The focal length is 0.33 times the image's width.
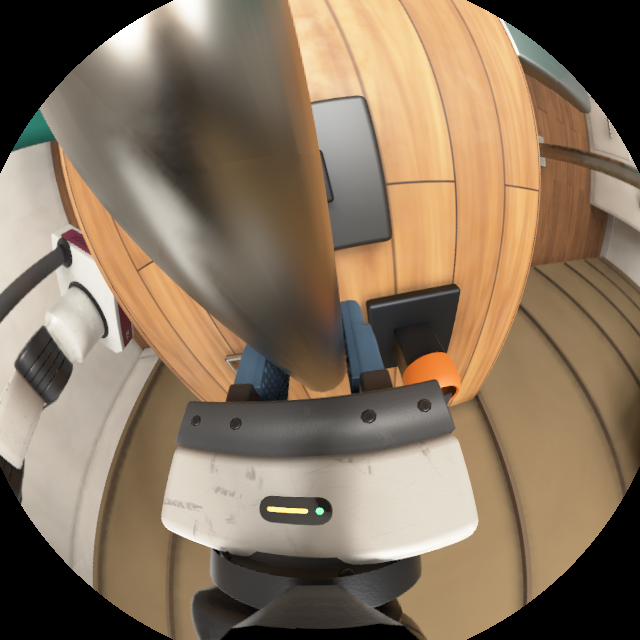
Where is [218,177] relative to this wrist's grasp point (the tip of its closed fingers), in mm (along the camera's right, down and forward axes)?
(-5, -20, -116)

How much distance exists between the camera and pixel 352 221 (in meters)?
0.19

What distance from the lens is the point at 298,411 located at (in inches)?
2.47

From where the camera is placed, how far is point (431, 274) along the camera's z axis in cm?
25.3

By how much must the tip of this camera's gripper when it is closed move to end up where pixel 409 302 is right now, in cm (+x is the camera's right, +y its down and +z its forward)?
(12.0, -2.9, 12.6)

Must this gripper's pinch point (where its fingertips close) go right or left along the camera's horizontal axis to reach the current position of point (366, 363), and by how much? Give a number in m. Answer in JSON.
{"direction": "right", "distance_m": 0.022}

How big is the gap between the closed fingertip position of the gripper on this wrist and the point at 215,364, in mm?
310

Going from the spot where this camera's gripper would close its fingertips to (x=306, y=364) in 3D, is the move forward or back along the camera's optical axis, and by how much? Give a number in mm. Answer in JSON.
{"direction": "back", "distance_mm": 60}

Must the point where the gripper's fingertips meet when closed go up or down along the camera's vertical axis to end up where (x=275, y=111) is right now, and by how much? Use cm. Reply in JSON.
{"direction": "up", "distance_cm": 2.7}

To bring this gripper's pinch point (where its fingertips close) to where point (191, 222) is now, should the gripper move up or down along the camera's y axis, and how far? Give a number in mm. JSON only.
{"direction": "up", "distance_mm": 17}

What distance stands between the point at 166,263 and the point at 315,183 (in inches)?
0.94

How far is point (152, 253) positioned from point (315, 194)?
24 millimetres

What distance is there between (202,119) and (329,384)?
0.400 feet

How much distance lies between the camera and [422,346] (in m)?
0.24

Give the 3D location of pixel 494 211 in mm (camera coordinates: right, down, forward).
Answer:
(233, -145, 189)

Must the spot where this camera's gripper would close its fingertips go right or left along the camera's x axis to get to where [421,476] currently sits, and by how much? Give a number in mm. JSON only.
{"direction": "right", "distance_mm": 30}

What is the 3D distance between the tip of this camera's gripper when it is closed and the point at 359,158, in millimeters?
160

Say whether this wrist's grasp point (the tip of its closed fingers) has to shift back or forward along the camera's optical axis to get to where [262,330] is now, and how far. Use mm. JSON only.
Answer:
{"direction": "back", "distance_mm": 89}

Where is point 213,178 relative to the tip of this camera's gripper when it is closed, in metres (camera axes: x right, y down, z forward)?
(-0.006, -0.020, -0.116)

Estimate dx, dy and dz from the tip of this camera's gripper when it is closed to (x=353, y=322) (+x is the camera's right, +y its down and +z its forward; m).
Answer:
(0.020, -0.005, -0.030)
